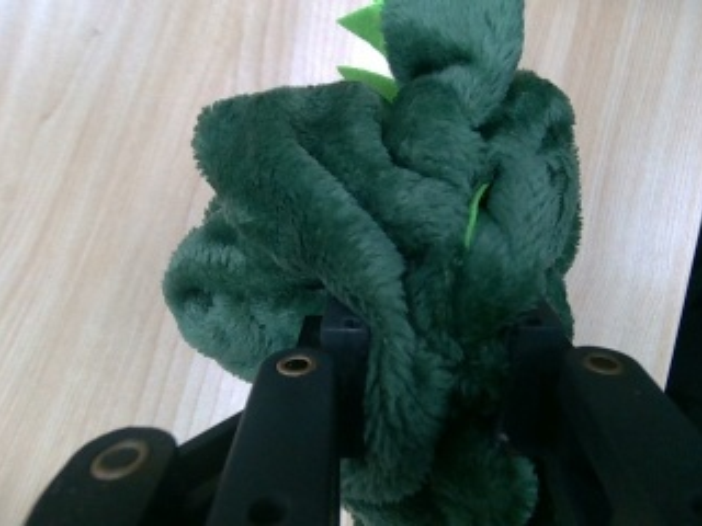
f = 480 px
Estimate the distance from the camera to the plush seen at (380,231). (Unit: inches)

3.0 inches.

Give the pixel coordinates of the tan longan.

This photo doesn't show any tan longan.

depth of the point at (466,196)
(Unit: inches)

3.0 inches.

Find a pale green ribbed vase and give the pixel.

The camera can't see the pale green ribbed vase from here.

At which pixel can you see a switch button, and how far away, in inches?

I'd need a view that shows the switch button, and this one doesn't.

